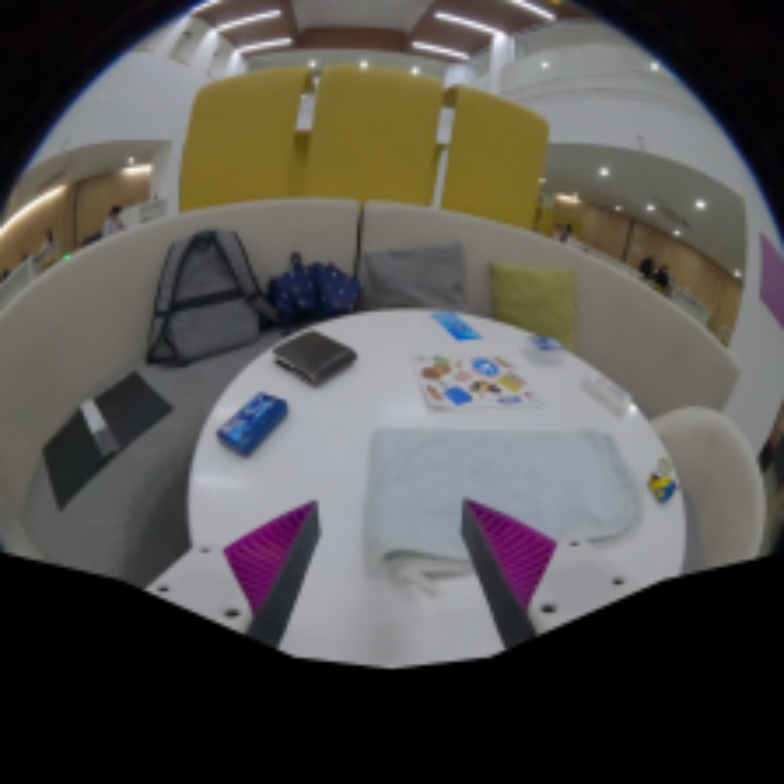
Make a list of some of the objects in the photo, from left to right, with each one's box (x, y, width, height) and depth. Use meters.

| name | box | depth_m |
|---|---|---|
| gray backpack | [147, 231, 129, 133] | 0.868 |
| blue tissue pack | [217, 392, 70, 63] | 0.350 |
| black wallet | [273, 332, 84, 53] | 0.478 |
| light blue towel | [364, 427, 276, 147] | 0.339 |
| sticker sheet | [413, 354, 129, 56] | 0.504 |
| blue card | [434, 312, 46, 28] | 0.692 |
| yellow pillow | [490, 262, 88, 88] | 1.148 |
| blue and white packet | [528, 336, 36, 18] | 0.615 |
| white box | [581, 374, 53, 42] | 0.530 |

